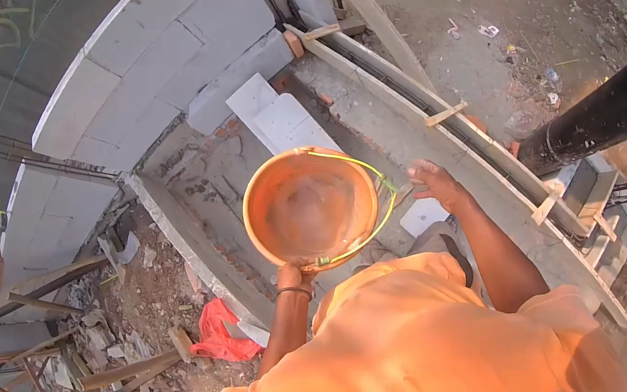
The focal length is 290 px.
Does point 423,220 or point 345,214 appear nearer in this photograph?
point 345,214

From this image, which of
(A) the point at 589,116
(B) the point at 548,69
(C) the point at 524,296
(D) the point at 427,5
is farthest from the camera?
(D) the point at 427,5

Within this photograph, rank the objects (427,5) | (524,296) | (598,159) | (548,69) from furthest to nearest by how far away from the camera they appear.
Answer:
(427,5) → (548,69) → (598,159) → (524,296)

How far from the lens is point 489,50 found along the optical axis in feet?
3.956

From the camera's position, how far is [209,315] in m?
1.194

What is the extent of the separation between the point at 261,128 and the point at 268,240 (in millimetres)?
713

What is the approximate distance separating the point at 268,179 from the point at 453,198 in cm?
39.9

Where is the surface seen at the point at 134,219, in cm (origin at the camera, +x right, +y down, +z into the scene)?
(-98.8, 15.3, 137.9)

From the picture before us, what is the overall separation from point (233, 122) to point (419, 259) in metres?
1.160

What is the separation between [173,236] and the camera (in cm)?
119.5

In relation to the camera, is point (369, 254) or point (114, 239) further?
point (114, 239)

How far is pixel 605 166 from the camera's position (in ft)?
2.709

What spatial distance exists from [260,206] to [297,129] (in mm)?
605

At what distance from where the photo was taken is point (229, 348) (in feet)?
3.655

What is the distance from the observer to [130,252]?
1.357 meters

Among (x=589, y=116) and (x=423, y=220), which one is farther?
(x=423, y=220)

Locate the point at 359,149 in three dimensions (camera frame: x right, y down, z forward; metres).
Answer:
(0.231, -0.235, 1.438)

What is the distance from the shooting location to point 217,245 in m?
1.370

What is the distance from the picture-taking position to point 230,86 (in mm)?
1209

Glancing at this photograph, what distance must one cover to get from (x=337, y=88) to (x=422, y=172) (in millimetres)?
828

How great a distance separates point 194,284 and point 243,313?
29.6 cm

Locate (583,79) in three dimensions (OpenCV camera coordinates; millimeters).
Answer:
(1548, -618, 1005)

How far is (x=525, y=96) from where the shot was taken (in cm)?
111.1
